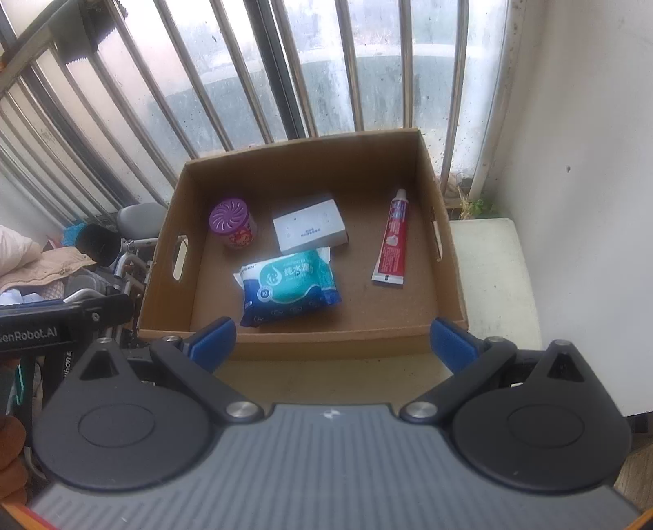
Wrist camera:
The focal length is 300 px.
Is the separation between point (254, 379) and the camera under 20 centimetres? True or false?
false
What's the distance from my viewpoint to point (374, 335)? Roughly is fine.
30 centimetres
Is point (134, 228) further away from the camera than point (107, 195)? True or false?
false
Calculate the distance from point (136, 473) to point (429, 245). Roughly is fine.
42 centimetres
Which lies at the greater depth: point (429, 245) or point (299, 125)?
point (299, 125)
